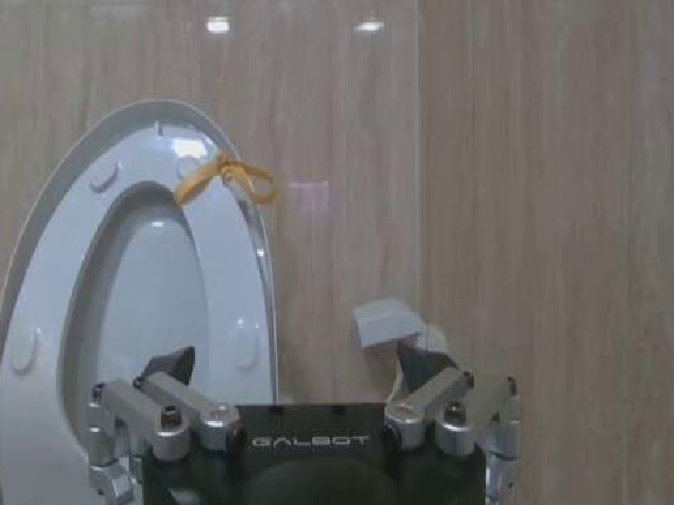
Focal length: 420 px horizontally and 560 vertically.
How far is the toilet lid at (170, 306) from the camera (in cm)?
58.7
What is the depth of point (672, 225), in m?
0.305
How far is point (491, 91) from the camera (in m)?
0.576
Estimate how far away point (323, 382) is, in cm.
87.8
